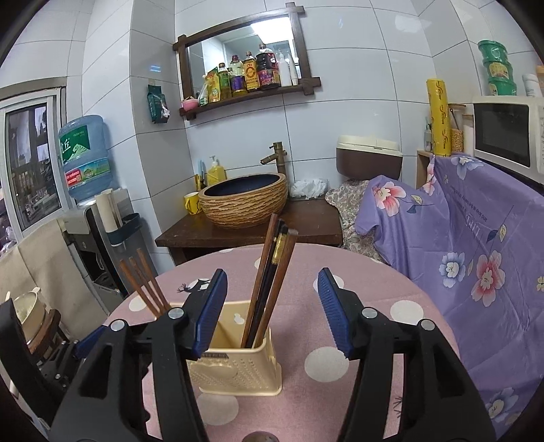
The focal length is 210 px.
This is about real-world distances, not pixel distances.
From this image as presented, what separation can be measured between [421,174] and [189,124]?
1.31m

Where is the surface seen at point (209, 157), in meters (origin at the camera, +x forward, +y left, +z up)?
(1.117, 0.357, 0.349)

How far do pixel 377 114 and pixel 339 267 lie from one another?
81.9 centimetres

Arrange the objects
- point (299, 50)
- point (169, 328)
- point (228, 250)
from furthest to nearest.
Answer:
1. point (299, 50)
2. point (228, 250)
3. point (169, 328)

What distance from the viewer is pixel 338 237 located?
64.6 centimetres

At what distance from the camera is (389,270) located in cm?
43.4

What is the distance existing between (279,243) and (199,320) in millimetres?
141

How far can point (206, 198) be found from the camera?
74.8 centimetres

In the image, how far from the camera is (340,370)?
0.25 metres

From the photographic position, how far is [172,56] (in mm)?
851

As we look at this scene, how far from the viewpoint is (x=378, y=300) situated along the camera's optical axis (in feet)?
1.19

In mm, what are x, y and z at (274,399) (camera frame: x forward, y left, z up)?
(219, -2, -260)

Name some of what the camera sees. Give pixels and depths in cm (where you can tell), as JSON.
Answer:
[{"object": "holder", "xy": [238, 367], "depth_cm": 18.1}, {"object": "purple floral cloth", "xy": [459, 244]}, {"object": "microwave", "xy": [507, 133]}]

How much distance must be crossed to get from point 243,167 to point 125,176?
2.072ft

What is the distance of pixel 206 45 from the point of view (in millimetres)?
835

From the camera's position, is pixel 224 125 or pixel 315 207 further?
pixel 224 125

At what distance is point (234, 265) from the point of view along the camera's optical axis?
576 millimetres

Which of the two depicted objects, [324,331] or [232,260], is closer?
[324,331]
